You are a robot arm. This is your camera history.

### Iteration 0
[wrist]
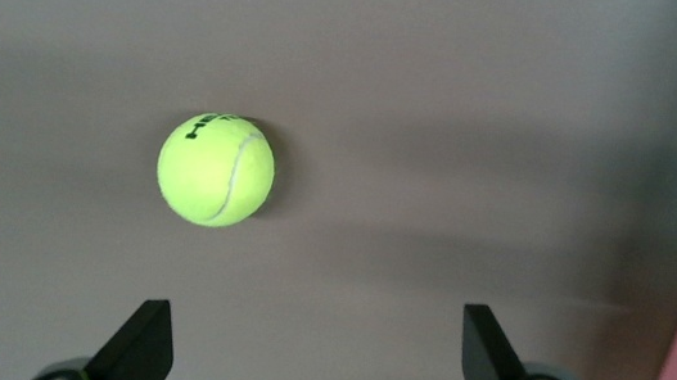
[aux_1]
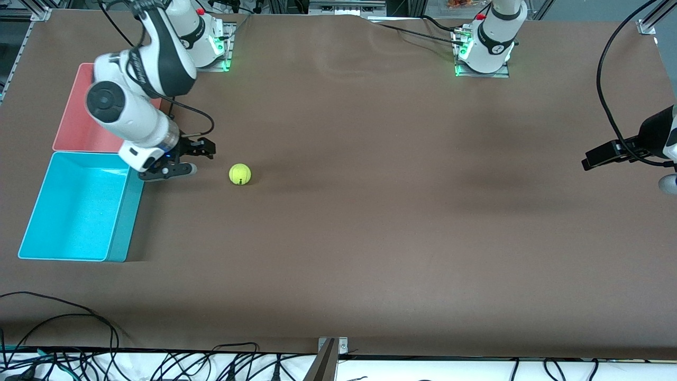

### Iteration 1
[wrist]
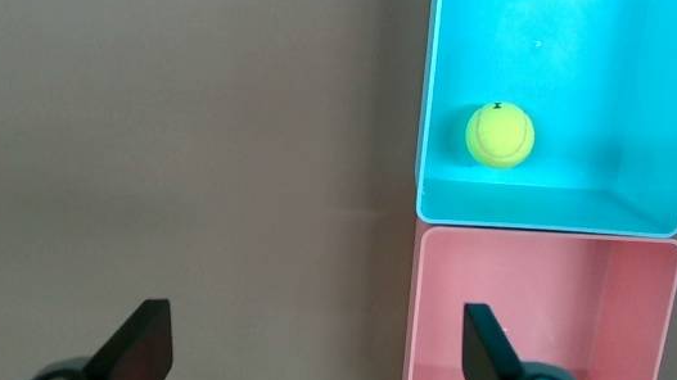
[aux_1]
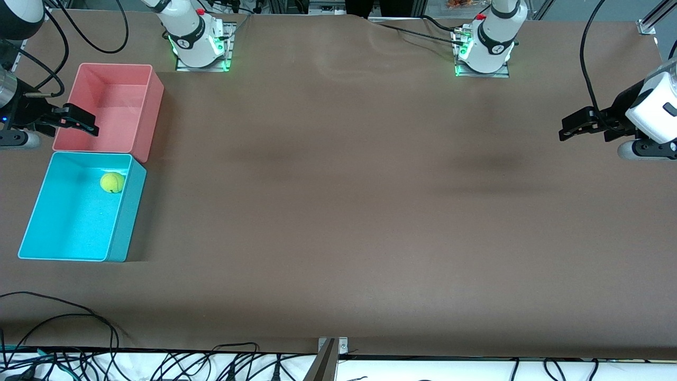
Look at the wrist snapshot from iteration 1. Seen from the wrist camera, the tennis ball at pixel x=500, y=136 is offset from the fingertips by 6.0 in right.
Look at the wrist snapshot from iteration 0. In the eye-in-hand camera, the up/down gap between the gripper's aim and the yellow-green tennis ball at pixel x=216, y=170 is 1.1 in up.
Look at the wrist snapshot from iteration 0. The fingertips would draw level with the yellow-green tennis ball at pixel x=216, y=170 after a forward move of 3.9 in.
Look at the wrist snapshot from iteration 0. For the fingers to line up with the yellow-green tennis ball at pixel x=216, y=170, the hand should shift 2.4 in left.
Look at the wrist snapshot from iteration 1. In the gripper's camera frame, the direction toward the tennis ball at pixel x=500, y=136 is up.
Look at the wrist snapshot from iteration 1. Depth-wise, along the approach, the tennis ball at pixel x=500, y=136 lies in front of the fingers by 12.1 in.
